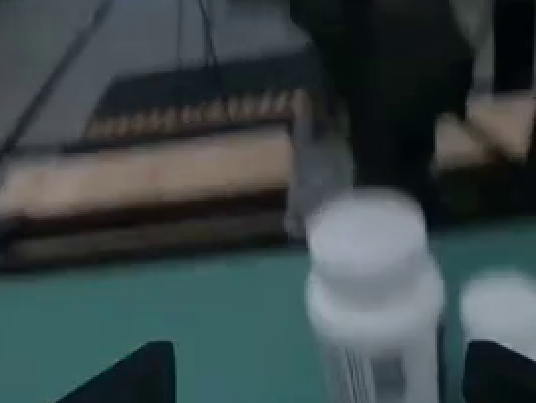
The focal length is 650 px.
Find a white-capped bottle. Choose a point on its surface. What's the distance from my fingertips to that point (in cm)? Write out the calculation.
Where the fingertips would meet: pixel (323, 374), depth ≈ 11.0 cm
White-capped bottle: pixel (374, 282), depth ≈ 27.1 cm
Ahead = object depth - fingertip depth = 27.1 - 11.0 = 16.1 cm
Right of the fingertips ≈ 3.6 cm
Down from the fingertips ≈ -1.0 cm
Total distance = sqrt(ahead^2 + right^2 + down^2) = sqrt(16.1^2 + 3.6^2 + (-1.0)^2) = 16.5 cm
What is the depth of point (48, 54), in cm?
329.8
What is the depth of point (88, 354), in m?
0.445
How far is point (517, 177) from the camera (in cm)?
46.1
